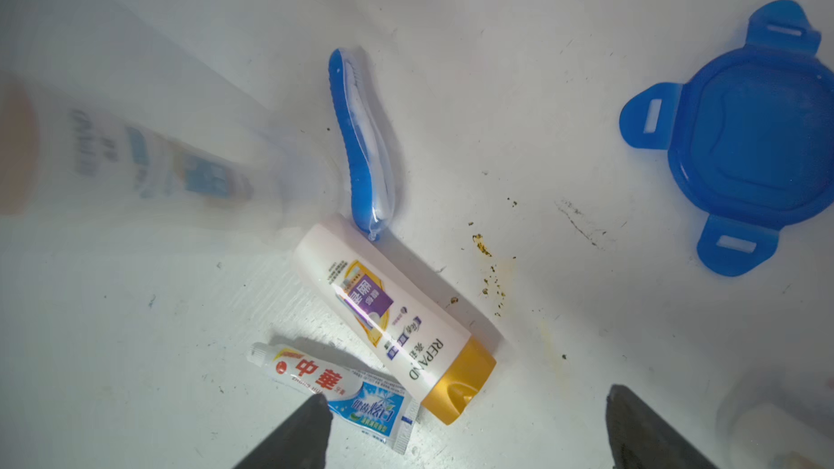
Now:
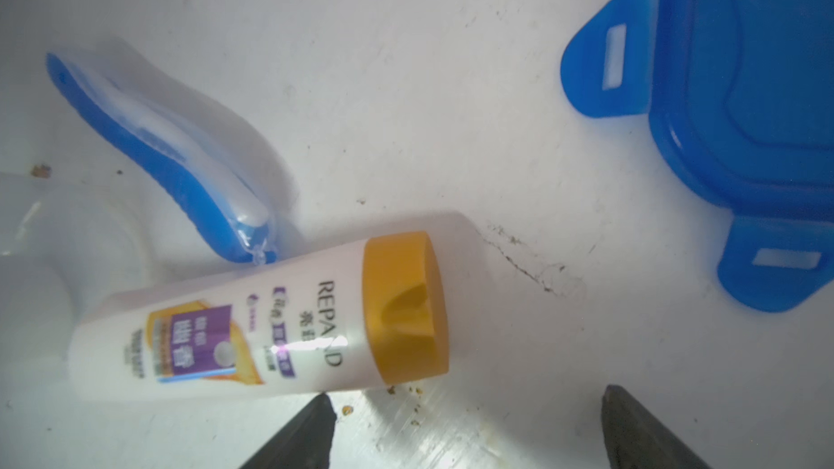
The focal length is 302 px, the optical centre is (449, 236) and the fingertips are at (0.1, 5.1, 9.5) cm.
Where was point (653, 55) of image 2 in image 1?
[674, 119]
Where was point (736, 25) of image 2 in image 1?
[722, 112]
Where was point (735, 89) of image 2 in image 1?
[718, 146]
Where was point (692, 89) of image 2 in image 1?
[694, 141]
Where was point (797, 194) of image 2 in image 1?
[745, 209]
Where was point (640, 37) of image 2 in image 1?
[669, 108]
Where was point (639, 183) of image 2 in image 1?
[657, 189]
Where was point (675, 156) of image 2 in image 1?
[680, 177]
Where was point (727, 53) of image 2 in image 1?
[715, 125]
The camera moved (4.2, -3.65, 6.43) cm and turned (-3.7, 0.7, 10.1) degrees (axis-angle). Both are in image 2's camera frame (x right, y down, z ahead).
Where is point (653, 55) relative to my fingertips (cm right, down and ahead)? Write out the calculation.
Match in image 1: (674, 119)
Lens distortion: small
Corrected for the turn = (674, 119) rotated by (3.7, -0.7, -10.1) degrees = (649, 58)
Disparity in x = 649 - 653 = -4 px, too small to triangulate
Depth by eye ~ 9.0 cm
Right of the camera ~ 6.1 cm
Down from the camera ~ -5.1 cm
From the fingertips = (right, down, depth) - fingertips = (6.1, -5.1, 9.0) - (0.1, 5.1, 9.5) = (6.0, -10.2, -0.5) cm
Between the fingers? no
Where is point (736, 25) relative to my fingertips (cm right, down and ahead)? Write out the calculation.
Match in image 1: (722, 112)
Lens distortion: small
Corrected for the turn = (722, 112) rotated by (3.7, -0.7, -10.1) degrees = (696, 43)
Disparity in x = 696 - 736 = -40 px
Pixels from centre = 696 - 449 = 247 px
Depth = (focal length * move right - pixels from centre * move ahead) / disparity = (302 * 4.2 - 247 * 6.43) / (-40) = (1268.4 - 1588.21) / (-40) = -319.81 / (-40) = 8.0 cm
Right of the camera ~ 7.6 cm
Down from the camera ~ -5.3 cm
From the fingertips = (right, down, depth) - fingertips = (7.6, -5.3, 8.0) - (0.1, 5.1, 9.5) = (7.5, -10.4, -1.5) cm
Between the fingers? no
